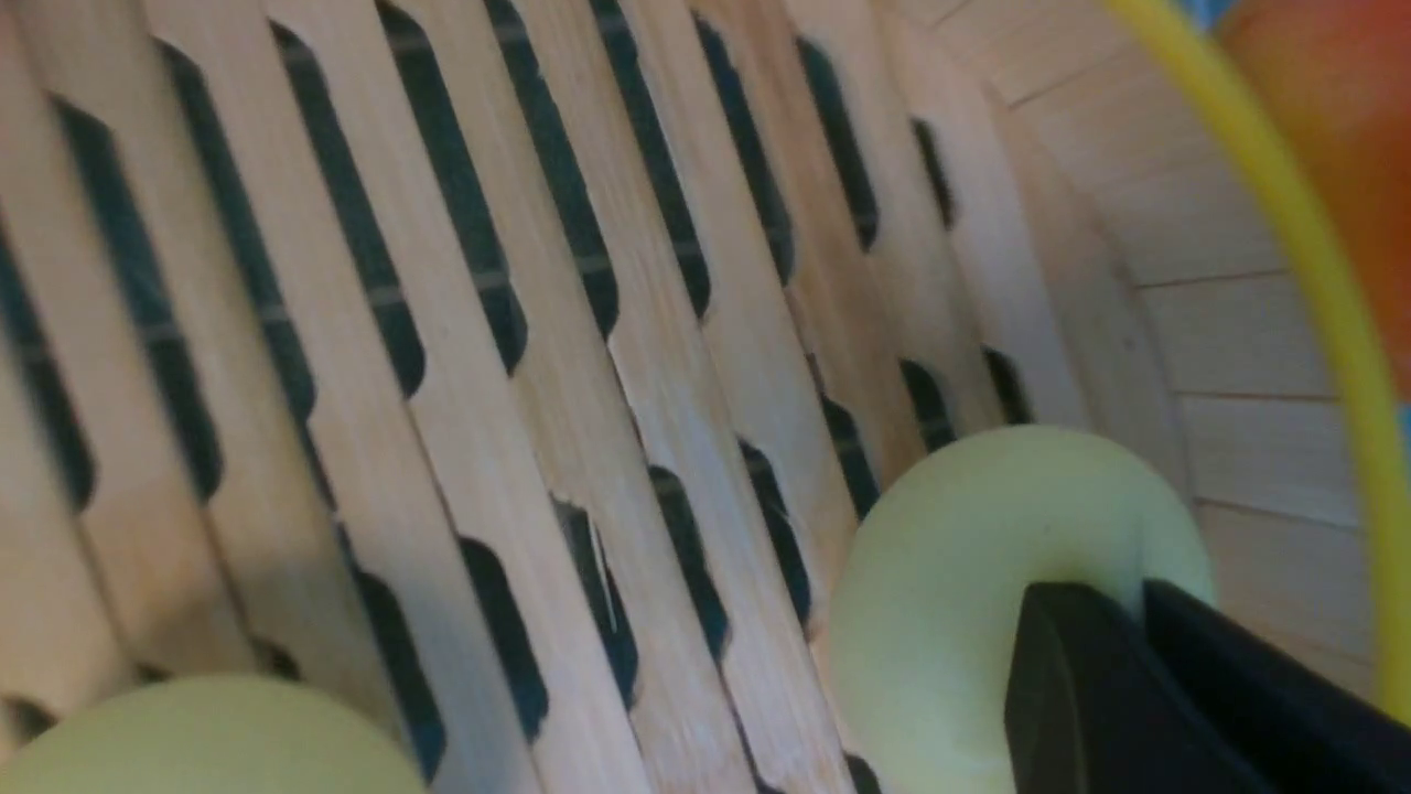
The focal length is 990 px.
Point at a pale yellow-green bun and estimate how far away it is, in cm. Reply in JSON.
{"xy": [1031, 505], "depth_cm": 11.9}
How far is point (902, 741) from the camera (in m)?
0.12
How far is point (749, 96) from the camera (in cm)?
15.3
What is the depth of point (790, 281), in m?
0.15
